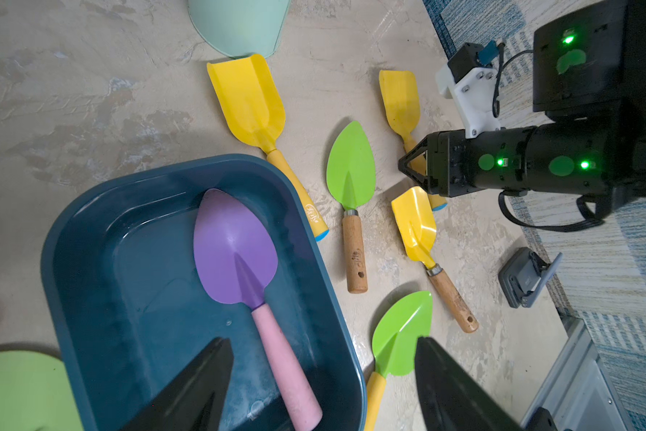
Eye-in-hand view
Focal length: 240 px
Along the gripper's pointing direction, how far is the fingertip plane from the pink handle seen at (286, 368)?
2.6 inches
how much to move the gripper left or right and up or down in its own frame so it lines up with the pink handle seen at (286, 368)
left by 1.3 inches, then down by 4.6 inches
